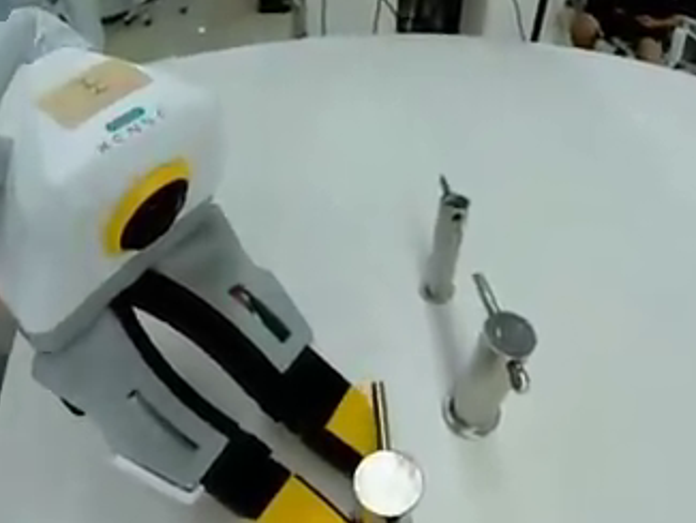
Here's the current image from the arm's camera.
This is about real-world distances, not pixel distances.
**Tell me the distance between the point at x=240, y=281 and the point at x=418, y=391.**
9.9 centimeters

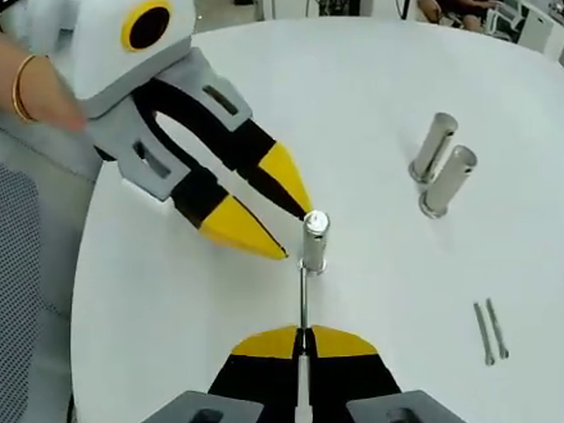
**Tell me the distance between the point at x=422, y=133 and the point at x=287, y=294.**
20.7 centimeters

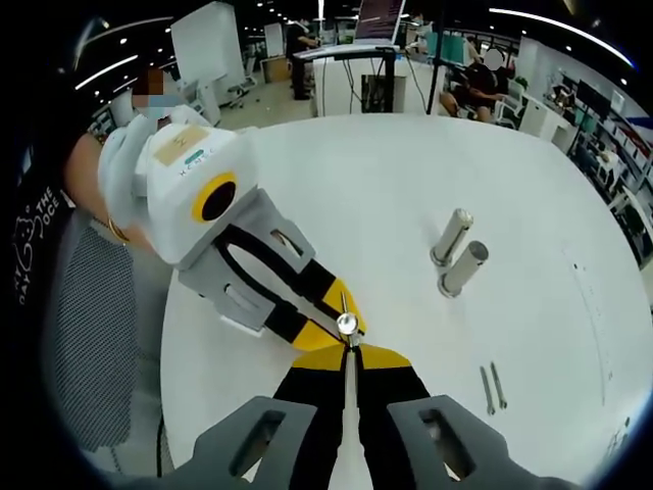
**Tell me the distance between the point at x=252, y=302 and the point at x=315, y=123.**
43.3 centimeters

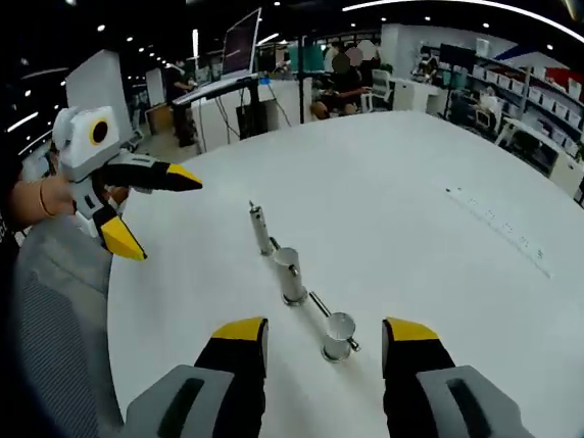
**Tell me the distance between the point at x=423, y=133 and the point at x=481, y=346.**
64.4 centimeters

